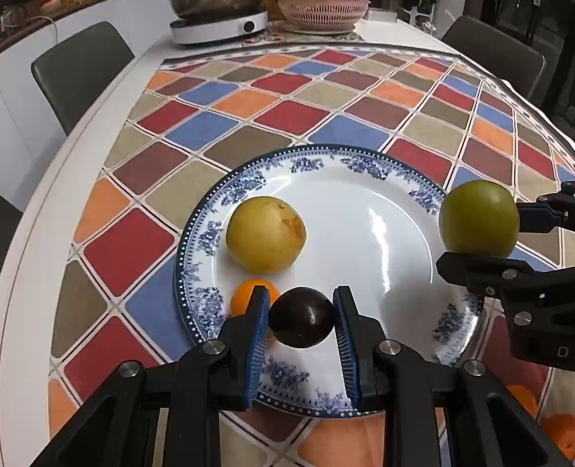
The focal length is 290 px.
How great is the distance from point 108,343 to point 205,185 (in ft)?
0.512

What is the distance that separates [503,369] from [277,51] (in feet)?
1.916

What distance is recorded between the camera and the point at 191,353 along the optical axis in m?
0.072

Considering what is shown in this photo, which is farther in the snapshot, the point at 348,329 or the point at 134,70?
the point at 134,70

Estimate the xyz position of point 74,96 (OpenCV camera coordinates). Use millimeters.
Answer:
(-528, -325, 491)

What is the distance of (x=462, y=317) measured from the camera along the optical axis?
0.150 metres

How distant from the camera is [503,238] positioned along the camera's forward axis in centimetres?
11.1

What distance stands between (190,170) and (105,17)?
59.82 inches

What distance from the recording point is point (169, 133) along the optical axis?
303 mm

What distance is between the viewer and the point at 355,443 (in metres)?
0.123

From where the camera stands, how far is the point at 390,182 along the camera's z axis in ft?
0.743

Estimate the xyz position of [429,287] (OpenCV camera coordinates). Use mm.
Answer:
(95, 37, 174)

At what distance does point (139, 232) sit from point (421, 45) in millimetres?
745

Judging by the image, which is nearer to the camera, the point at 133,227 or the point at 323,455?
the point at 323,455

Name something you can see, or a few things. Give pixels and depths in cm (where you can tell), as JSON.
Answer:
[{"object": "yellow pear", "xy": [266, 240], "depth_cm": 15.9}, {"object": "small orange", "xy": [244, 294]}, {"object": "blue-rimmed white plate", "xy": [365, 186], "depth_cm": 23.0}, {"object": "dark plum", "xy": [302, 318], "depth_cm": 10.2}, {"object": "steel pan", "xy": [219, 0], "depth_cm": 44.6}, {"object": "large green fruit", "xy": [478, 224], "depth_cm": 11.5}]

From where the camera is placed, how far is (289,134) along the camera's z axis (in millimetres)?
286

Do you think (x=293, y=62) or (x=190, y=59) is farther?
(x=190, y=59)

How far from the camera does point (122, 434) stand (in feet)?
0.138
